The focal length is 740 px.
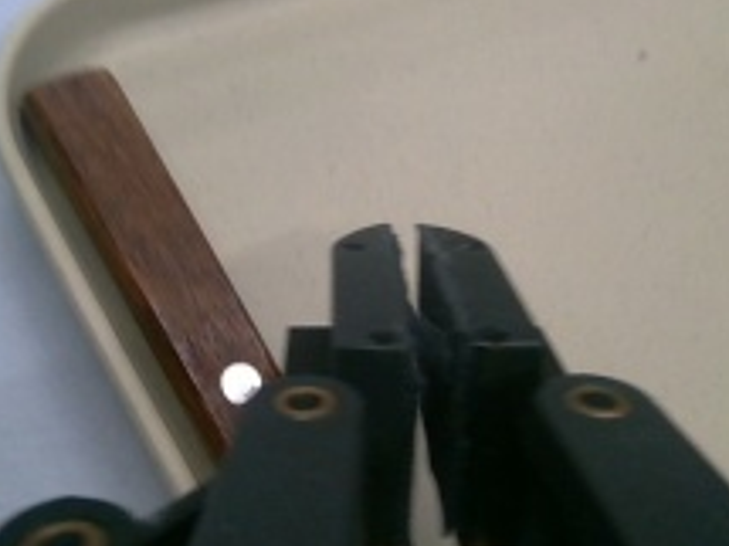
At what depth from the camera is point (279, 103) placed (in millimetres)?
143

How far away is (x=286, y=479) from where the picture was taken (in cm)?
6.2

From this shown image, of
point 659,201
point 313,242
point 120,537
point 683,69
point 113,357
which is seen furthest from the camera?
point 683,69

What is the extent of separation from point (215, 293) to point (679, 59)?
0.449 ft

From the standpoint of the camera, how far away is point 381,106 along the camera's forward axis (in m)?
0.150

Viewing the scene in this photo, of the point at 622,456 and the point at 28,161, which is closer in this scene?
the point at 622,456

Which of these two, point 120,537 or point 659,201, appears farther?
point 659,201

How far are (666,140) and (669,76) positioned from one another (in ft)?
0.069

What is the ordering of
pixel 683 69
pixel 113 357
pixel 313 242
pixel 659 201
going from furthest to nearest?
pixel 683 69, pixel 659 201, pixel 313 242, pixel 113 357

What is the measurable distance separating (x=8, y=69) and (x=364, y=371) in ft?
0.267

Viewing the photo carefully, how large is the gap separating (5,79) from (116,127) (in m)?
0.019

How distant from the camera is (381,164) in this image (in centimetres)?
14.4

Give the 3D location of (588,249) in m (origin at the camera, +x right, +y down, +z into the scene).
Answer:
(0.044, -0.005, 0.149)

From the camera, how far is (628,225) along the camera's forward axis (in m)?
0.155

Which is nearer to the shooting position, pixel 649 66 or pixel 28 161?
pixel 28 161

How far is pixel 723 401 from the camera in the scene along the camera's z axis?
0.463 ft

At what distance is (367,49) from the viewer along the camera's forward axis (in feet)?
0.511

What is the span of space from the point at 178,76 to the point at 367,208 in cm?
4.4

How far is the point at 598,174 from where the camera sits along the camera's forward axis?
0.159 metres

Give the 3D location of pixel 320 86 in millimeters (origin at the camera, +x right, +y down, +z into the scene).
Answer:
(-9, -37, 148)

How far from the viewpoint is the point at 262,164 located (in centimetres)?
13.6

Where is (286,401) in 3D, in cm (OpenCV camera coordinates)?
(-0.8, 1.3, 7.2)

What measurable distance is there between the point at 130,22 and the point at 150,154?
3.6cm
